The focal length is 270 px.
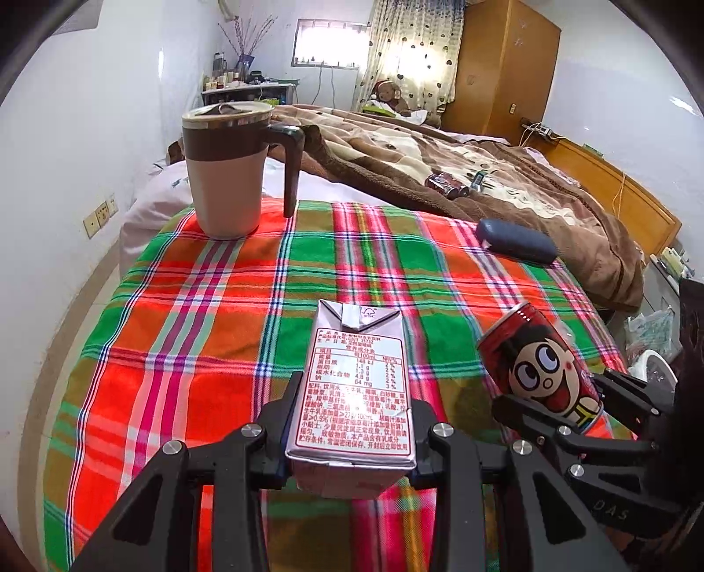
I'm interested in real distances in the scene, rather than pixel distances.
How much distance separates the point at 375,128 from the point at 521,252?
1.084 meters

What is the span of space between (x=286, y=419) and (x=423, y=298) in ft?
0.564

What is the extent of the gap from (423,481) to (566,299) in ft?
1.079

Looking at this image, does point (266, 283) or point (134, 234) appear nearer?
point (266, 283)

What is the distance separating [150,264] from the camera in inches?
8.43

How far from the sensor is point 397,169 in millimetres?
605

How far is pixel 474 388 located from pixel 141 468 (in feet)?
0.723

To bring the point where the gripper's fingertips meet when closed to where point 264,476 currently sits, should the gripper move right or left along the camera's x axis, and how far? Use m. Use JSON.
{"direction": "left", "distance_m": 0.024}

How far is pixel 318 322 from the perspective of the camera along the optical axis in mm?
102

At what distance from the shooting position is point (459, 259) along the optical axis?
10.81 inches

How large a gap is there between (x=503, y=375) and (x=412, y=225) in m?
0.225

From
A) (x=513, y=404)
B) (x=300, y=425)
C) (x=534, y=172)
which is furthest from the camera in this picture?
(x=534, y=172)

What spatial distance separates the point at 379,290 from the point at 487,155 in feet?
4.931

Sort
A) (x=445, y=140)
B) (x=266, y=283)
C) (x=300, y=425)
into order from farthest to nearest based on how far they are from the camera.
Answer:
(x=445, y=140) → (x=266, y=283) → (x=300, y=425)

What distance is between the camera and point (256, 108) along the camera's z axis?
7.29 inches

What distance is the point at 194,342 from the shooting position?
16.5 centimetres

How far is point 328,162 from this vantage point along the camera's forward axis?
1.908ft

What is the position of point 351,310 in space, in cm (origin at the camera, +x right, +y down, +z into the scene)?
(0.1, 0.1, 10.8)

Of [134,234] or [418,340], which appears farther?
[134,234]

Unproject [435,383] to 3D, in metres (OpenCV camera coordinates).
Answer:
(0.058, 0.049, 0.170)

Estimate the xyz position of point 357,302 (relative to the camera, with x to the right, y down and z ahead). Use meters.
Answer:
(0.007, -0.005, 0.215)

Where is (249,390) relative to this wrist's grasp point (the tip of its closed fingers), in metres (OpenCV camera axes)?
(-0.059, 0.013, 0.018)

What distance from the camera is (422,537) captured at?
103 mm

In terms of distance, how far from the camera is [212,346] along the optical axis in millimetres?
165

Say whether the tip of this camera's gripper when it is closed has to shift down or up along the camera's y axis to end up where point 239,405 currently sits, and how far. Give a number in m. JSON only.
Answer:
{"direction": "down", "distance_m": 0.021}

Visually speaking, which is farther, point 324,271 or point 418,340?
point 324,271

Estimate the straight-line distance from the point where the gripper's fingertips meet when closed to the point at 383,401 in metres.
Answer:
0.053
